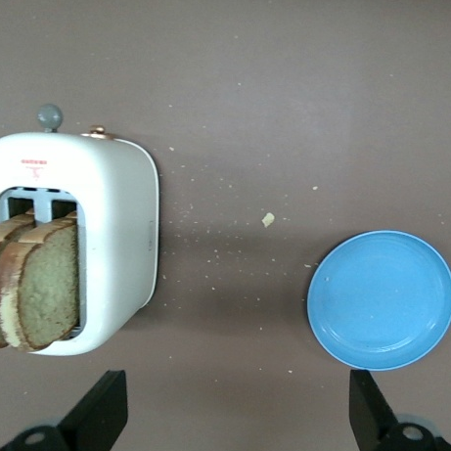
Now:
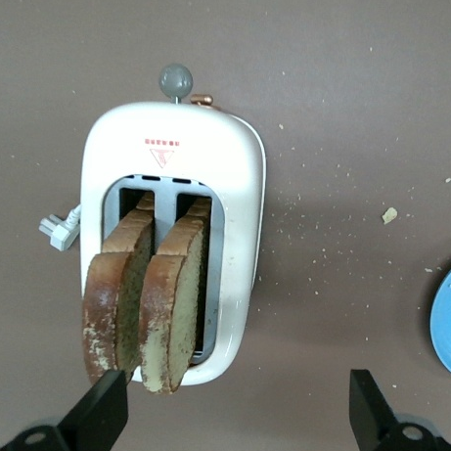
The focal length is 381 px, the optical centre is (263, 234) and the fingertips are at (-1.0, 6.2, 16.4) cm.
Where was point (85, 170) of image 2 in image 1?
out of view
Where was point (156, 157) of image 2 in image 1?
[30, 172]
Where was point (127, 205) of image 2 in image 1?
[16, 211]
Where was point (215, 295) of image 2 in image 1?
[84, 279]
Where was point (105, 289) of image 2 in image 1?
out of view
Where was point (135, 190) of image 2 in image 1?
[19, 199]
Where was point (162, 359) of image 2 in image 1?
[14, 317]
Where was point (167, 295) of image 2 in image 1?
[15, 269]
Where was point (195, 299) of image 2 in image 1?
[70, 282]
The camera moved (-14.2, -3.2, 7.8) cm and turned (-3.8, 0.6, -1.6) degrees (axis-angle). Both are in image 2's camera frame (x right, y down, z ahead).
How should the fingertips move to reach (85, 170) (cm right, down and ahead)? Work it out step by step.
Same point in image 1: out of view, so can't triangulate
Depth by eye ~ 26.7 cm
Right of the camera = (x - centre x) * depth / focal length = (85 - 263) * 26.7 / 381 = -12.5 cm
Down from the camera = (y - centre y) * depth / focal length = (170 - 234) * 26.7 / 381 = -4.5 cm
From the fingertips = (right, down, depth) - fingertips = (-12.5, -4.5, 26.7) - (-1.0, 6.2, 16.4) = (-11.5, -10.7, 10.3) cm
If I closed now, would that point be between the fingertips? no
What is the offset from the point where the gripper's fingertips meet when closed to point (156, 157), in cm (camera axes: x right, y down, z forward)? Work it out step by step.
Same point in image 1: (30, 172)
Lens distortion: small
Without the rotation = (30, 172) rotated by (3.8, -0.6, 1.6) degrees = (23, 139)
Parallax in x = 23 - 156 = -133 px
Pixels from centre = 23 - 263 = -240 px
Depth = (focal length * move right - pixels from centre * move ahead) / parallax = (381 * (-14.2) - (-240) * 7.8) / (-133) = (-5410.2 - (-1872)) / (-133) = -3538.2 / (-133) = 26.6 cm
Right of the camera = (x - centre x) * depth / focal length = (156 - 263) * 26.6 / 381 = -7.5 cm
Down from the camera = (y - centre y) * depth / focal length = (157 - 234) * 26.6 / 381 = -5.4 cm
From the fingertips = (right, down, depth) - fingertips = (-7.5, -5.4, 26.6) - (-1.0, 6.2, 16.4) = (-6.5, -11.6, 10.2) cm
If I closed now, would that point be between the fingertips? no
